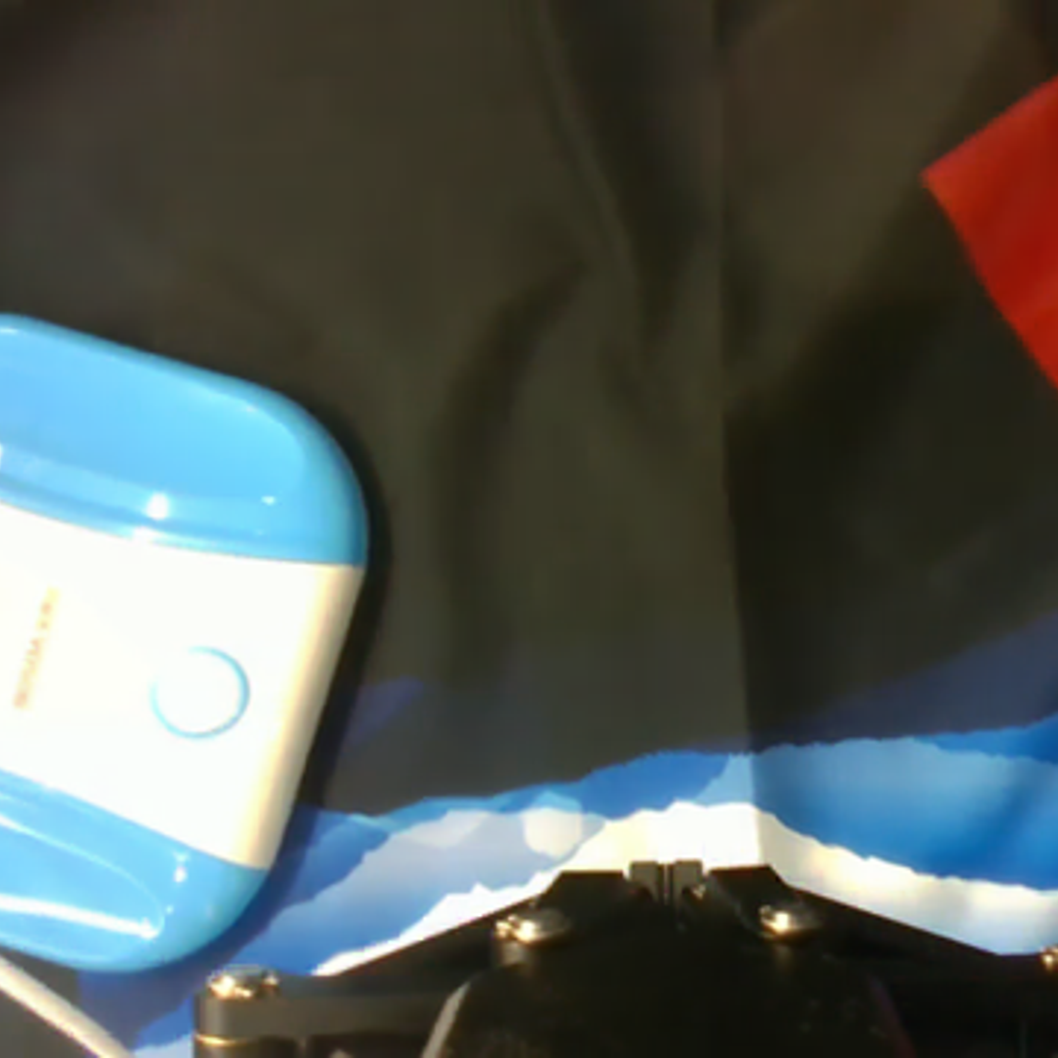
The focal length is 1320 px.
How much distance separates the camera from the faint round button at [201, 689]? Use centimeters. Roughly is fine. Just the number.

37

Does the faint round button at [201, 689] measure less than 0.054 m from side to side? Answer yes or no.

Yes.

